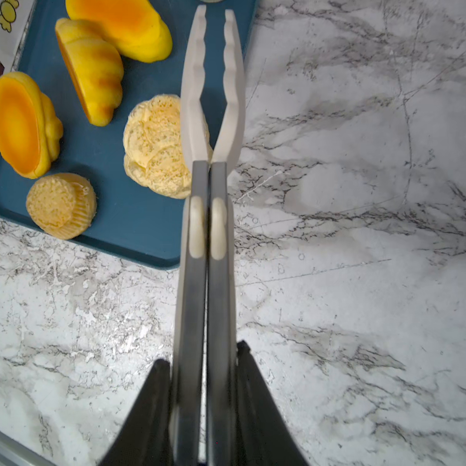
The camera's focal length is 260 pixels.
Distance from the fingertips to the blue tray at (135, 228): 20 centimetres.
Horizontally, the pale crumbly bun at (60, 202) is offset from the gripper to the left.
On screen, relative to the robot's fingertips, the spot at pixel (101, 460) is lower.
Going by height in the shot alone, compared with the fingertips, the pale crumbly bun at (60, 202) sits higher.
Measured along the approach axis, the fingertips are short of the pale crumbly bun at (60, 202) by 18 centimetres.
